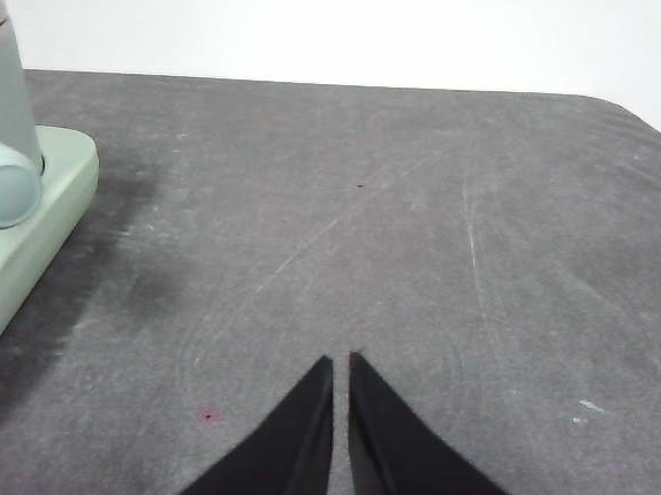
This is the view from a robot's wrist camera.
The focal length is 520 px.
The depth of the spot at pixel (379, 347) is 29 cm.
The range from the camera to the spot at pixel (440, 333) is 30 cm.
The spot at pixel (647, 176) sits 51 cm from the camera.
The vector from the spot at pixel (647, 176) to the spot at pixel (458, 73) has a length of 27 cm.
The estimated depth of the spot at pixel (369, 14) from the camera is 64 cm.
